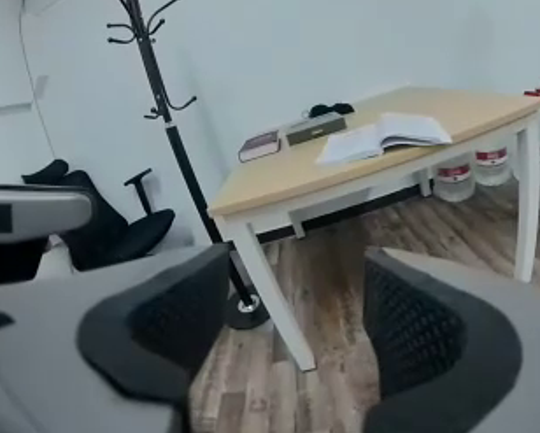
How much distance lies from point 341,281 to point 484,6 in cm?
197.5

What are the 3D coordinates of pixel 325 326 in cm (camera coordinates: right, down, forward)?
(23.1, 49.4, 118.9)

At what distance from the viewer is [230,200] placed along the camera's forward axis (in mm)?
700

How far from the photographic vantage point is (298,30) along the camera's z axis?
1242 millimetres

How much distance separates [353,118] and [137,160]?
141.4 cm

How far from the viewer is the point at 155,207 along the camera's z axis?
6.087 ft

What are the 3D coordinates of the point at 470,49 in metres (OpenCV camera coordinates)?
(1.318, -0.991, 1.189)

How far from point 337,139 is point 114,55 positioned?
1.55m

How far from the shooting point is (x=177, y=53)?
4.443ft

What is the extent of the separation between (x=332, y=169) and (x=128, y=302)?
63.4 centimetres

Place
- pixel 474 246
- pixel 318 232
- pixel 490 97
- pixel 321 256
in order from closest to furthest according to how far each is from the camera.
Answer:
pixel 490 97, pixel 474 246, pixel 321 256, pixel 318 232

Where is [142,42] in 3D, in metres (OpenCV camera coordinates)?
(-0.530, -0.643, 0.850)

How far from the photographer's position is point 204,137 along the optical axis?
1592 mm

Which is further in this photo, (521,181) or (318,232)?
(318,232)

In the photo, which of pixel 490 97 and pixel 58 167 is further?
pixel 58 167

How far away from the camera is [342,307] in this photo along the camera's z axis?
1.24 m

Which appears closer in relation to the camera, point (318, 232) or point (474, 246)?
point (474, 246)

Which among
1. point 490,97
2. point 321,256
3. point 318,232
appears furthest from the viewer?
point 318,232

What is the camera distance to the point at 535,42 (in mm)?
1086

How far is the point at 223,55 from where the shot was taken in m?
1.34

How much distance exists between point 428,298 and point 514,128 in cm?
82.4

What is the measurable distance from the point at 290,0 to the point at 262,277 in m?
1.43

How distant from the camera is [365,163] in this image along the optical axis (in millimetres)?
608
